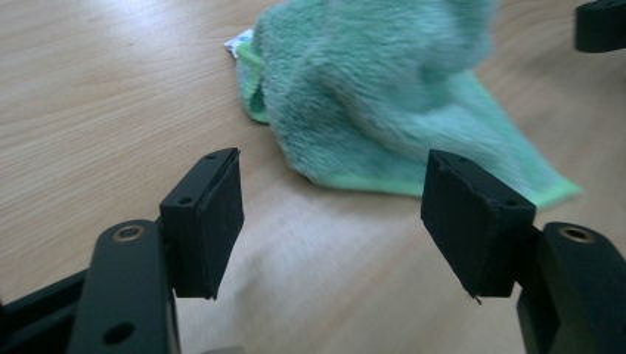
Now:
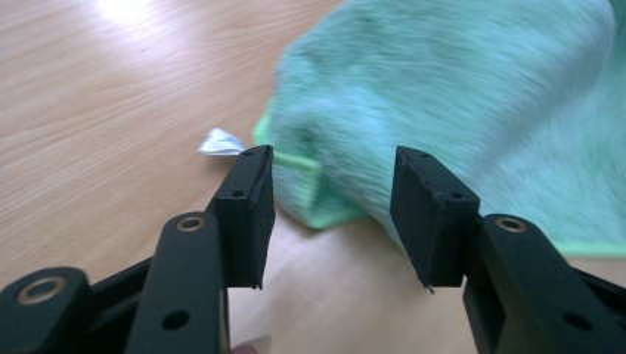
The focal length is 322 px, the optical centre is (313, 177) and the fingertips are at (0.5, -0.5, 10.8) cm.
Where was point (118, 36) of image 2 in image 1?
[103, 26]
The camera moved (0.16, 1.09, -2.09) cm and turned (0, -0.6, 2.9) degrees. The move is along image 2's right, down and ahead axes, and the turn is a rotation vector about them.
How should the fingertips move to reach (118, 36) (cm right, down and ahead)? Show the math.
Match in image 1: (103, 26)
Lens distortion: small
Without the rotation = (103, 26) rotated by (0, 0.6, -2.9) degrees = (100, 38)
Shift in x = 100 - 118 = -18 px
Pixels from centre = 100 - 313 = -213 px
Depth = (focal length * move right - pixels from centre * move ahead) / shift = (322 * 0.16 - (-213) * (-2.09)) / (-18) = (51.52 - 445.17) / (-18) = -393.65 / (-18) = 21.9 cm
Right of the camera ~ -13.4 cm
Down from the camera ~ -9.7 cm
Offset = (right, down, depth) - fingertips = (-13.4, -9.7, 21.9) - (0.5, -0.5, 10.8) = (-13.9, -9.2, 11.1) cm
Between the fingers? no
